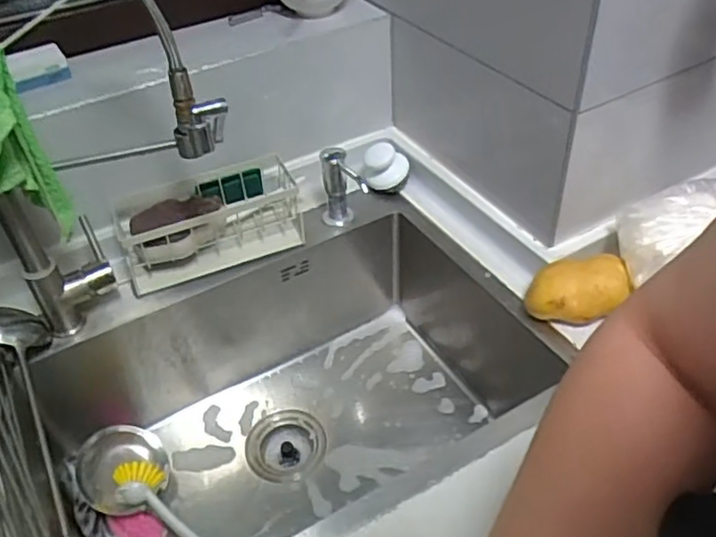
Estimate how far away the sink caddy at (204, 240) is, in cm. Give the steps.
Edges: (122, 250), (299, 192)
Actual span ≈ 25.2 cm
Span in the image = √((299 − 122)² + (250 − 192)²) = 186 px
Focal length ≈ 630 px
Distance from the camera = focal length × actual span / span in the image = 630 × 25.2 / 186 = 85.4 cm
